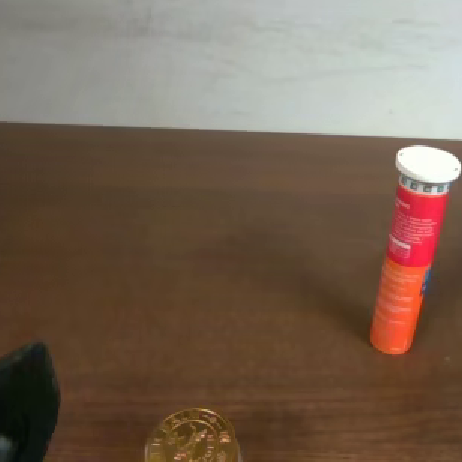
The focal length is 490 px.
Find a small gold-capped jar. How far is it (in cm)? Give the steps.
Location: (194, 438)
Edges: (150, 435), (234, 435)
Apparent span = 234 - 150 = 84 px
Real span: about 4.5 cm
Distance from the camera = focal length * real span / apparent span = 490 * 4.5 / 84 = 26.2 cm
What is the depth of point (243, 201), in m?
0.478
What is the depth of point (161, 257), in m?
0.397
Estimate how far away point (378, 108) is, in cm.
61.6
